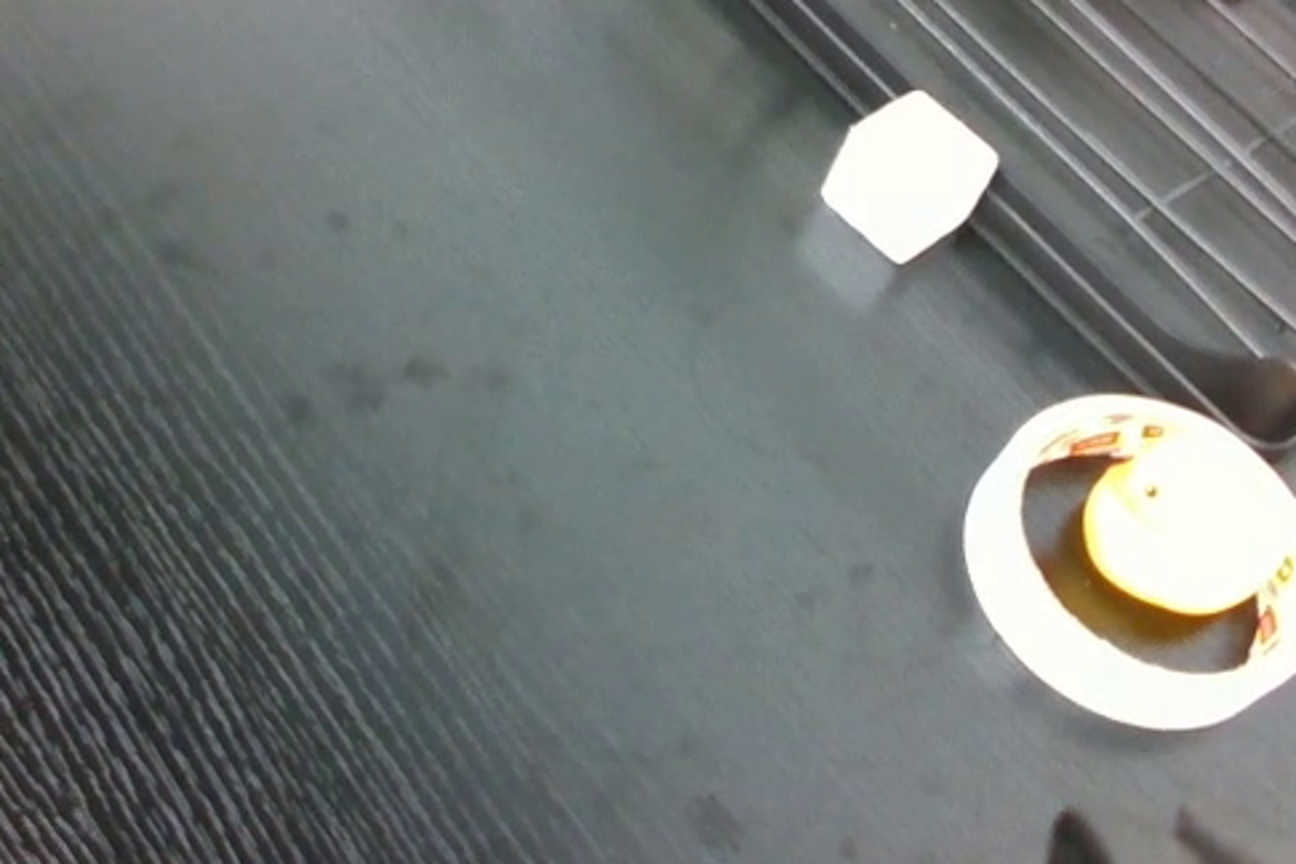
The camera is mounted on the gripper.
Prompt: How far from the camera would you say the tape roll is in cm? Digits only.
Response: 43.1

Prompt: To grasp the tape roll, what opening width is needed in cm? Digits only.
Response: 9.1

